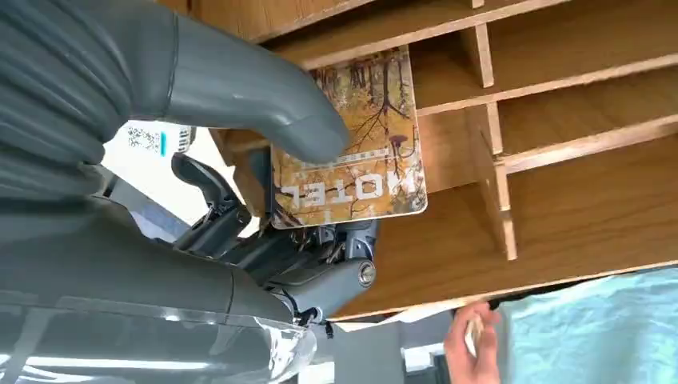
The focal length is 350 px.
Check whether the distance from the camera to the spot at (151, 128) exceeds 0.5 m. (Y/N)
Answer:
N.
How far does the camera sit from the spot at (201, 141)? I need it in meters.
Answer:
0.258 m.
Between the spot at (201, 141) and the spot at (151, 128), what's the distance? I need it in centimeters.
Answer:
4.0 cm.
